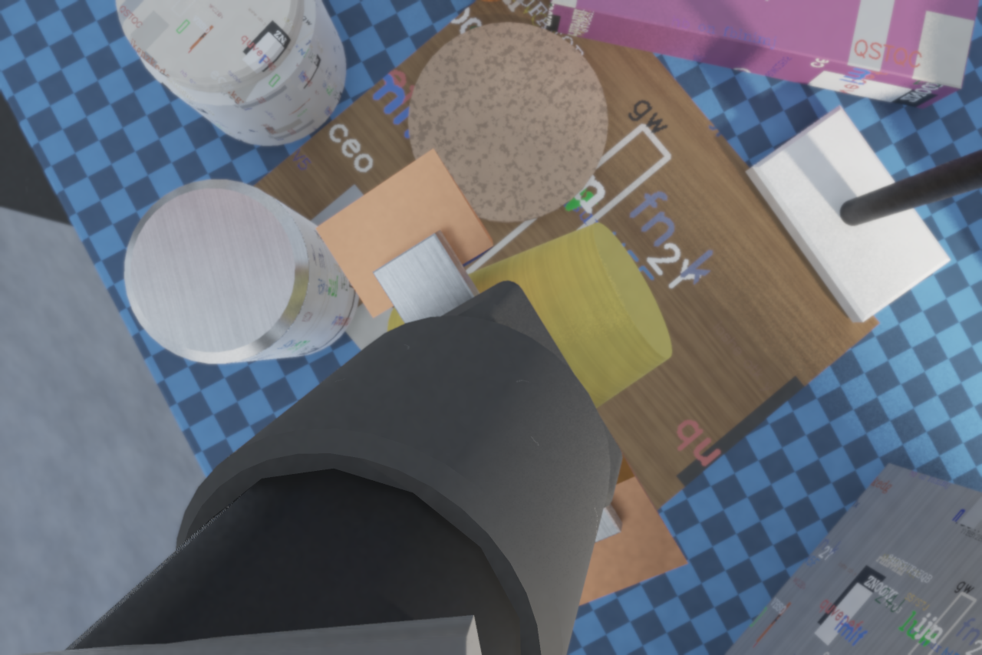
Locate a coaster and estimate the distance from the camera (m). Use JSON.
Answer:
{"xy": [511, 119], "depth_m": 0.409}

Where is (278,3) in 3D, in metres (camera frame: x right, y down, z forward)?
(-0.082, -0.125, 0.317)

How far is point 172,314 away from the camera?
290 mm

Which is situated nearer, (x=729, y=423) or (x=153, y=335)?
(x=153, y=335)

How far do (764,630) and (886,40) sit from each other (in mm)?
282

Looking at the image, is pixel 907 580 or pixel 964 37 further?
pixel 964 37

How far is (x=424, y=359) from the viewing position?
166mm

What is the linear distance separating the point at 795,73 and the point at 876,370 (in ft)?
0.50

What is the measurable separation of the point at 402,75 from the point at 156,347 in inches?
7.25

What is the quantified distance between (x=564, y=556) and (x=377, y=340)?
7.2 centimetres

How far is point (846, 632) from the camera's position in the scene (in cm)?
34.1

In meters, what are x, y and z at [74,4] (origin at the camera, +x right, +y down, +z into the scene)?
(-0.209, -0.162, 0.415)

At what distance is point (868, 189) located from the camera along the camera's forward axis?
398mm

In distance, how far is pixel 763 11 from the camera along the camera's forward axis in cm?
37.9

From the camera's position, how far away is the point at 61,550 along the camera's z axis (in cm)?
73.6

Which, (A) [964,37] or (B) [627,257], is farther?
(A) [964,37]

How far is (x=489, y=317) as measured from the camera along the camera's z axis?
0.649 feet

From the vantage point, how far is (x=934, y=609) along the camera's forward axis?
30.7cm
